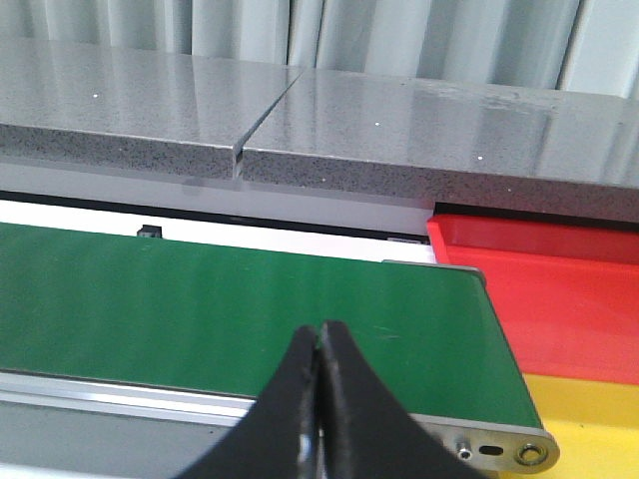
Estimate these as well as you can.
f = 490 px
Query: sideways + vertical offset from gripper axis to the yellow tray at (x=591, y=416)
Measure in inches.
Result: Right 7.0 inches / down 6.2 inches
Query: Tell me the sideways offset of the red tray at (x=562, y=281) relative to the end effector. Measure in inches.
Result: Right 9.7 inches
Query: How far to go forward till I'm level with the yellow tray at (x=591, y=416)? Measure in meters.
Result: 0.159 meters
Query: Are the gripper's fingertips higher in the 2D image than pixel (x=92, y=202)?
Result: No
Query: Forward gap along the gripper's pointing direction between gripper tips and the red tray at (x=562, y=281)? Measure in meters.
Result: 0.342 meters
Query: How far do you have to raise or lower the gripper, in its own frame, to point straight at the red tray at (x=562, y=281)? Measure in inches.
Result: Down 6.0 inches
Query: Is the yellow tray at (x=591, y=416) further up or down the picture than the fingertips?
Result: Down
